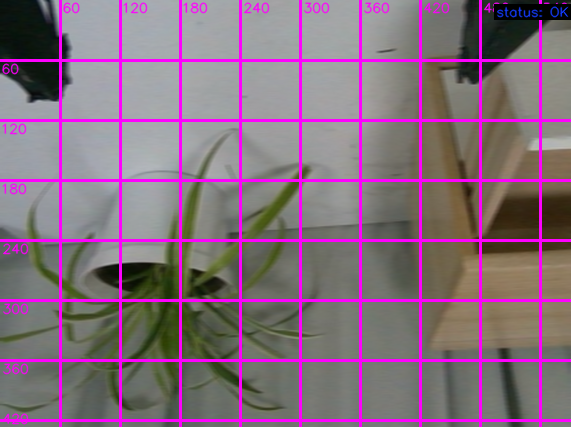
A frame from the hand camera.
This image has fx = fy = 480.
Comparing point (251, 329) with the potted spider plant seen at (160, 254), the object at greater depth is point (251, 329).
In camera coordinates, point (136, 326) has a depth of 60.4 cm.
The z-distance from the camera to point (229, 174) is 62.3 cm.
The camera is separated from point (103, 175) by 63.3 cm.
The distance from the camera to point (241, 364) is 64.3 cm.
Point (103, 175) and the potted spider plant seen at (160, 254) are 15.4 cm apart.
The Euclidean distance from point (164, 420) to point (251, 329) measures 14.9 cm.
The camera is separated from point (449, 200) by 36.2 cm.
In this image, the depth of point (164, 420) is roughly 60.1 cm.
